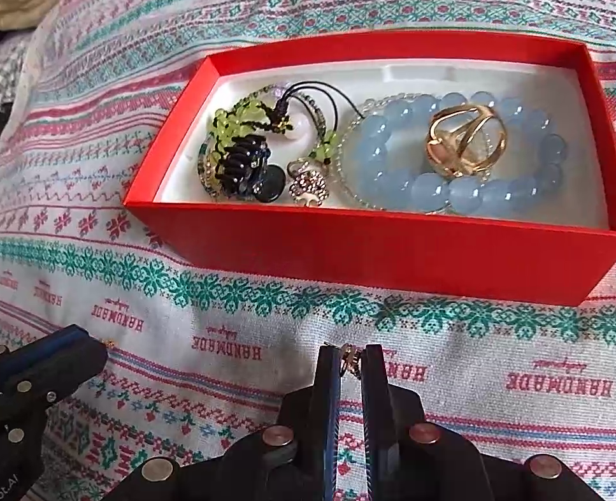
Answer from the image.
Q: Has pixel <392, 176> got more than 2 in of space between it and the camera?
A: Yes
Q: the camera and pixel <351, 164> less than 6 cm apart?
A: No
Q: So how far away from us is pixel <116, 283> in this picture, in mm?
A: 195 mm
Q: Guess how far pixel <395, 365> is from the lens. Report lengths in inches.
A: 5.6 in
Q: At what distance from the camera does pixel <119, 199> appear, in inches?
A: 8.3 in
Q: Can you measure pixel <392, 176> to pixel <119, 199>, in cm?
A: 16.3 cm
